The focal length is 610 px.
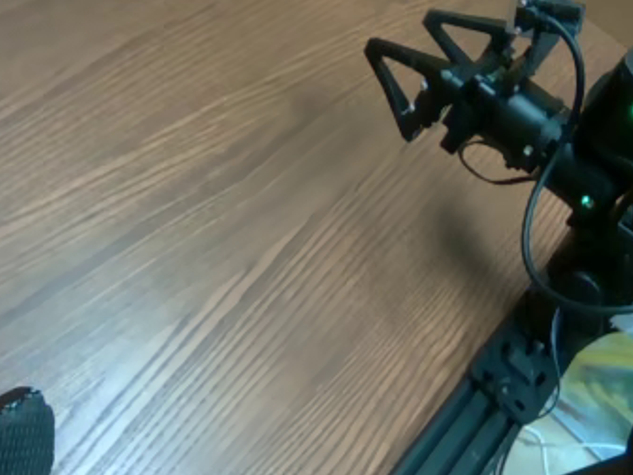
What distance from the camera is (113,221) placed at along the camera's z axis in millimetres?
544

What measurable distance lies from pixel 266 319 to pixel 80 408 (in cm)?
15.8

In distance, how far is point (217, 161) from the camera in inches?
23.86

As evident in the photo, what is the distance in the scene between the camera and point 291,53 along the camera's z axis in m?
0.71

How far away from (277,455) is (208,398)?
0.07 m

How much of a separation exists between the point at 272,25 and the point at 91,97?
0.24 meters

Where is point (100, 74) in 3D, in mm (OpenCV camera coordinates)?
(-219, -167, 625)

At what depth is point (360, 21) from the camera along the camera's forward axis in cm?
77.7

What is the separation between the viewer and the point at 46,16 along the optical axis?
64.7cm

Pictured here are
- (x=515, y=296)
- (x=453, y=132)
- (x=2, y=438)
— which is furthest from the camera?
(x=515, y=296)

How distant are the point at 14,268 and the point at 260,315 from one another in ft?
0.66

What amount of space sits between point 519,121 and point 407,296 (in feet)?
0.69

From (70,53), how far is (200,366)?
1.169ft

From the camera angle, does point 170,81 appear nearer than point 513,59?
No

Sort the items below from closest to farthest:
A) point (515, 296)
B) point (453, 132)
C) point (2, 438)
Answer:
point (2, 438) → point (453, 132) → point (515, 296)

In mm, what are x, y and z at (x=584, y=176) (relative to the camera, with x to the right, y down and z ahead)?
(194, -44, 430)

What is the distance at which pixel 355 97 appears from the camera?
2.302ft

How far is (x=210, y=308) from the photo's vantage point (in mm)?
526

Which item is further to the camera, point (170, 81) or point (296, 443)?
point (170, 81)

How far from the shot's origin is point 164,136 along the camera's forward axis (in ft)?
1.98

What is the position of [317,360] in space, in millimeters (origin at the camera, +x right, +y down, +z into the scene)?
(1, 104, 524)

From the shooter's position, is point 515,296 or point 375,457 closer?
point 375,457

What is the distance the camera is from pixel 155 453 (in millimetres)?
458
